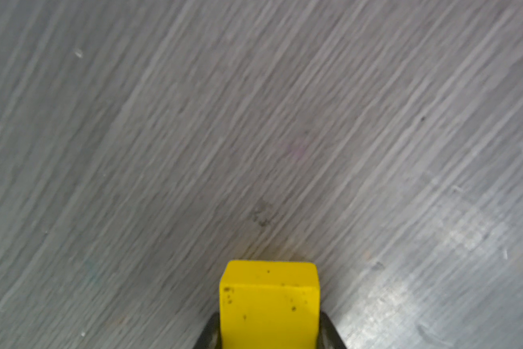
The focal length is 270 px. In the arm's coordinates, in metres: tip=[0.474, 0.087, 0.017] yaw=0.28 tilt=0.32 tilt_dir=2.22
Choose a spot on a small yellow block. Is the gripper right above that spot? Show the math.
Small yellow block: at (268, 304)
Spot straight below the gripper: (277, 324)
Gap right in the picture ~ -0.001 m
Gap up in the picture ~ 0.018 m
Picture right, in the arm's axes = (cos(yaw), sin(yaw)) = (cos(0.28), sin(0.28)) = (0.961, 0.276)
Picture up, in the arm's axes = (-sin(yaw), cos(yaw)) = (-0.276, 0.961)
Move = gap right * picture right + gap up * picture up = -0.001 * (0.961, 0.276) + 0.018 * (-0.276, 0.961) = (-0.006, 0.017) m
New position = tip + move = (0.474, 0.087) + (-0.006, 0.017) = (0.468, 0.104) m
Distance to move = sqrt((-0.006)**2 + 0.017**2) = 0.018 m
Lined up (within 0.02 m)? 0.018 < 0.02, so yes
